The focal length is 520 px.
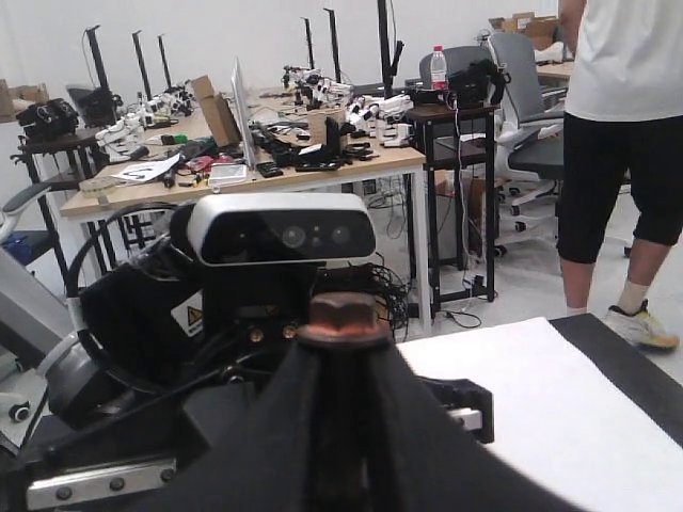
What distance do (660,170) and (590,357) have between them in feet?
4.044

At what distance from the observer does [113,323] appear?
234mm

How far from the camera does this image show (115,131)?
7.770 feet

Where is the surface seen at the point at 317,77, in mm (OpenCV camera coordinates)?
(-167, -1030, 3474)

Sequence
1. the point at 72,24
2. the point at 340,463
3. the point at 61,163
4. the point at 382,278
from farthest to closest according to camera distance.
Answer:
1. the point at 72,24
2. the point at 61,163
3. the point at 382,278
4. the point at 340,463

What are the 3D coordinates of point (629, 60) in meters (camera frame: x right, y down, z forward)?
(0.853, -0.512, 1.566)

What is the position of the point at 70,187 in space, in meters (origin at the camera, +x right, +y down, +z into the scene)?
(-1.271, -0.211, 2.460)

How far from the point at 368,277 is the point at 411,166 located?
1.987 feet

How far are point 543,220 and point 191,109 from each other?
2371 mm

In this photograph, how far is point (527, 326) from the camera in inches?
30.57

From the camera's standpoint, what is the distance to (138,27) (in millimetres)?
4534

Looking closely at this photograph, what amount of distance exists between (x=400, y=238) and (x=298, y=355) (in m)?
2.965

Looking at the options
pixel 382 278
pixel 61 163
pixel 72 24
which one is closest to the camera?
pixel 382 278

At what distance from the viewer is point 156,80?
183.92 inches

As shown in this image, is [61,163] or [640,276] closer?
[640,276]

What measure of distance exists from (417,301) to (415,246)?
0.245 m

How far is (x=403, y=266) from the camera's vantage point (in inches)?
105.87

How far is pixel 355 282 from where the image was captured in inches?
86.50

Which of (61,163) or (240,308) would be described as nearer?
(240,308)

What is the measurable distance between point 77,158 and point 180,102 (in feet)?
3.701

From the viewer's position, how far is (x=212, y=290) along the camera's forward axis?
21.0 cm

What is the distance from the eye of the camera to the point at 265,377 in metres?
0.191

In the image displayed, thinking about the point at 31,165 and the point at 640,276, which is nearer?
the point at 640,276
